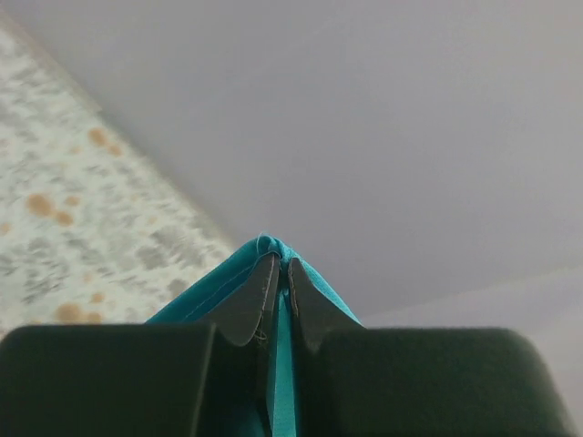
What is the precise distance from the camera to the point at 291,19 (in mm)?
438

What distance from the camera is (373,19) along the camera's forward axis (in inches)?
16.72

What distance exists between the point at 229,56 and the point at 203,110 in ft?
0.28

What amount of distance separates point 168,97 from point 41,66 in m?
0.17

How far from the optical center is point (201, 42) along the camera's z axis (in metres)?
0.47

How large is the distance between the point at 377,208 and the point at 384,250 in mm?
87

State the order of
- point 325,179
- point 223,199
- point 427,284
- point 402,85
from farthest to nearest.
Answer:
1. point 427,284
2. point 223,199
3. point 325,179
4. point 402,85

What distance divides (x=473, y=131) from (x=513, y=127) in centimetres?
4.9

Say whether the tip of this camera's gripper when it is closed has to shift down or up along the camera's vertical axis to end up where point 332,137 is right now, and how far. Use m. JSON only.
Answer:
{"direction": "up", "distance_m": 0.140}

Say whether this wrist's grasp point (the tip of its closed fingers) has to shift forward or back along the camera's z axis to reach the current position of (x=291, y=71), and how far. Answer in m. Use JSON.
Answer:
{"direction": "forward", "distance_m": 0.323}

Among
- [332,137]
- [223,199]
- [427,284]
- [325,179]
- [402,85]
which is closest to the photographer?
[402,85]

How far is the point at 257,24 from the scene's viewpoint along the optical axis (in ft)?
1.47

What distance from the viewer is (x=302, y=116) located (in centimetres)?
50.4

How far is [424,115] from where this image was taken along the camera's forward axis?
0.48m

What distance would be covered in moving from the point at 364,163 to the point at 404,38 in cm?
17.0

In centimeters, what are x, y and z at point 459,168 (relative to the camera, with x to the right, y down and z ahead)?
(25.3, -7.6, 51.3)

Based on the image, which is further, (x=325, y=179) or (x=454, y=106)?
(x=325, y=179)

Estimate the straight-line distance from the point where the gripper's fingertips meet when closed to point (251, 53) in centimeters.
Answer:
39.9

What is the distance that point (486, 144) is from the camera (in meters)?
0.49

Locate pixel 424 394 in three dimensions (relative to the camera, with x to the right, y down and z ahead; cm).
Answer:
(1.2, 1.4, 2.9)

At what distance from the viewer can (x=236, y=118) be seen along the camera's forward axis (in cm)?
51.9

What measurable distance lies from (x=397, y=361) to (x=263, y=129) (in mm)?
515

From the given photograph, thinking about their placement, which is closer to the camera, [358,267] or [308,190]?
[308,190]

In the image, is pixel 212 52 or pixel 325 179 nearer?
pixel 212 52

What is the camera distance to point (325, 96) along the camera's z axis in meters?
0.48

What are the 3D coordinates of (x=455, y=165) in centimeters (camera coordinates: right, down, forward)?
(24.5, -8.1, 51.1)

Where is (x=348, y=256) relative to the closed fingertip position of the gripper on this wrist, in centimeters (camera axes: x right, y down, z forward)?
(11.4, 4.3, 48.0)
